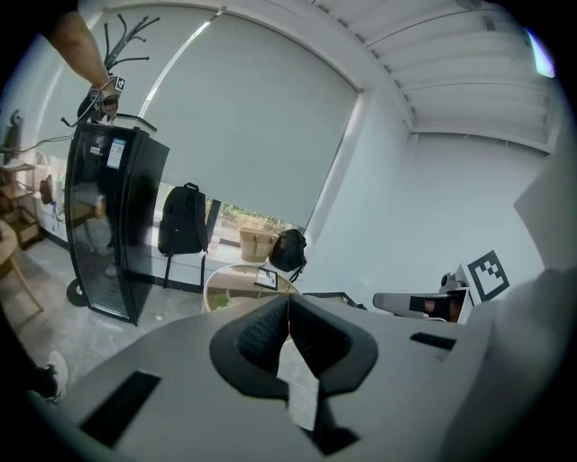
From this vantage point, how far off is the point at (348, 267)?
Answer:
Roughly 1791 millimetres
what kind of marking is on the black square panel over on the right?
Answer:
a blocky black and white marker pattern
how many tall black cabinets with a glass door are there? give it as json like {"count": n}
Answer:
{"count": 1}
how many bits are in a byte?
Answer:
eight bits
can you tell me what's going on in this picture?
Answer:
a black gripper is held over a pale surface in a bright room with a black glass-door cabinet, bags by a window with a big blind, and someone's arm reaching in at the top left.
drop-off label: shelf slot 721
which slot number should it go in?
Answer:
slot 721
